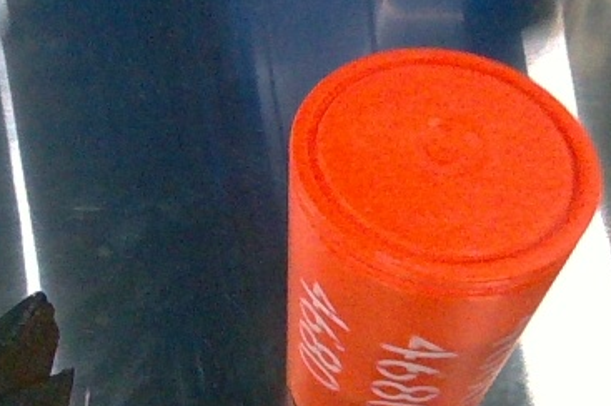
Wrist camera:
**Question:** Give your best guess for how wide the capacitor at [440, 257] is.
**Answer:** roughly 1.7in

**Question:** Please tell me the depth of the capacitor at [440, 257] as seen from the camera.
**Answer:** roughly 3.6in

